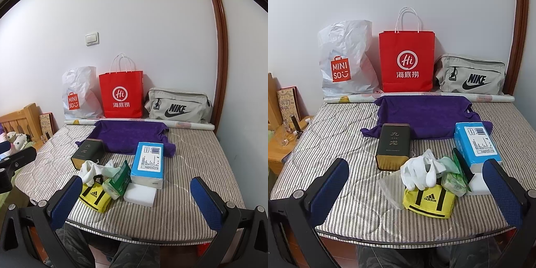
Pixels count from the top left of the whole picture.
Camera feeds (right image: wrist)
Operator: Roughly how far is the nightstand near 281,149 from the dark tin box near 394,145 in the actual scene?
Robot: Around 691 mm, point to point.
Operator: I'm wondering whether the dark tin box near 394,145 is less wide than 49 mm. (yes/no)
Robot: No
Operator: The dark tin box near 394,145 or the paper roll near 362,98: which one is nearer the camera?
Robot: The dark tin box is closest.
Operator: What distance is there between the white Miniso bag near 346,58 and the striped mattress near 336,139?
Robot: approx 308 mm
